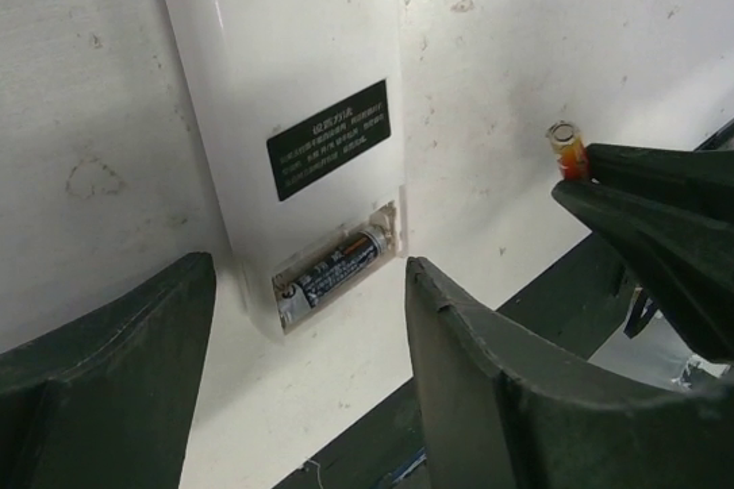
Question: which way does the small black sticker move in the image to get to the battery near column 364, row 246, up or down?
Answer: down

Question: Which lateral direction should the end effector move to line up with the battery?
Answer: right

Question: If the gripper moves 40 millimeters forward, will its fingertips overshoot the battery?
Answer: yes

